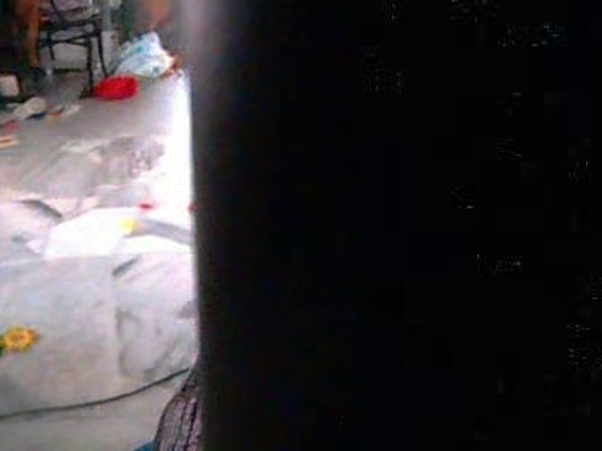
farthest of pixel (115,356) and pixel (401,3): pixel (115,356)
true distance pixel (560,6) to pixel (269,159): 2.8 centimetres
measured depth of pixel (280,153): 5.2 centimetres
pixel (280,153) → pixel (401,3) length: 1.6 centimetres
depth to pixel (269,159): 5.2 centimetres
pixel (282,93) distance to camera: 5.2 centimetres
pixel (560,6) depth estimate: 5.3 centimetres
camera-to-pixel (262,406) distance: 5.6 centimetres
